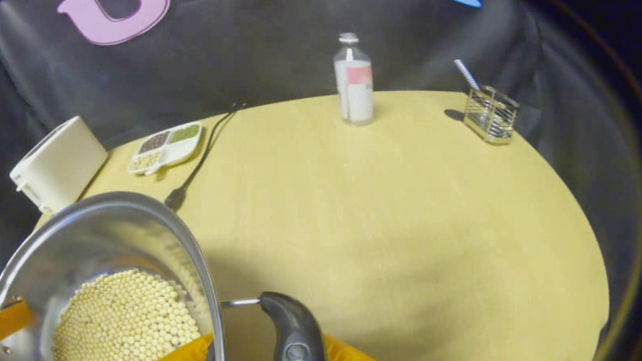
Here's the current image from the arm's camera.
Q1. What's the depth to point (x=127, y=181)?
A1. It's about 39.2 cm away.

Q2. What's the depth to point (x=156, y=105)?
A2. It's about 51.6 cm away.

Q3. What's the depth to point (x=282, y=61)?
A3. It's about 52.5 cm away.

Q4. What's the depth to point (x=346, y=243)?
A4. It's about 27.3 cm away.

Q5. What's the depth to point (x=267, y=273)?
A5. It's about 24.6 cm away.

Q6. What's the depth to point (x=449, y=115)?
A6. It's about 52.7 cm away.

